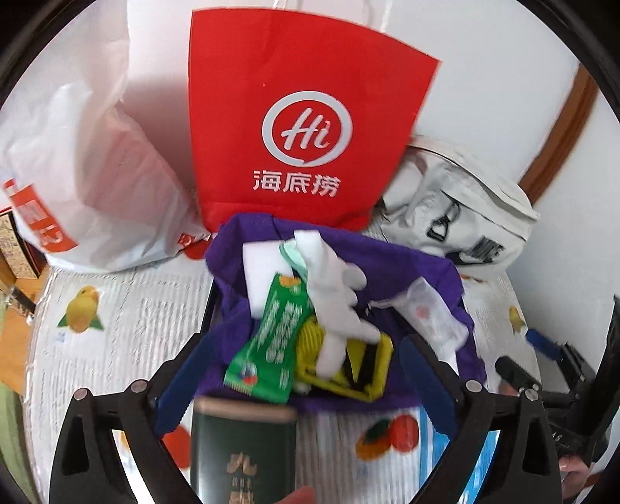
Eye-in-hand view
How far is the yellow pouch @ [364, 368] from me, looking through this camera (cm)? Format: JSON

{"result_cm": 21.9}

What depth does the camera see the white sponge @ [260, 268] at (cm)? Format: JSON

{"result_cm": 25.0}

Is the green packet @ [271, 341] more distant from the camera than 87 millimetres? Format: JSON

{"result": true}

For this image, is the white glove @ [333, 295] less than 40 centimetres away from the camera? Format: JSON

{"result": true}

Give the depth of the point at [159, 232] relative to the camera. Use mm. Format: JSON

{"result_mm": 230}

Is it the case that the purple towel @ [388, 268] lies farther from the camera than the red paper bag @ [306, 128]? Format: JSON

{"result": true}

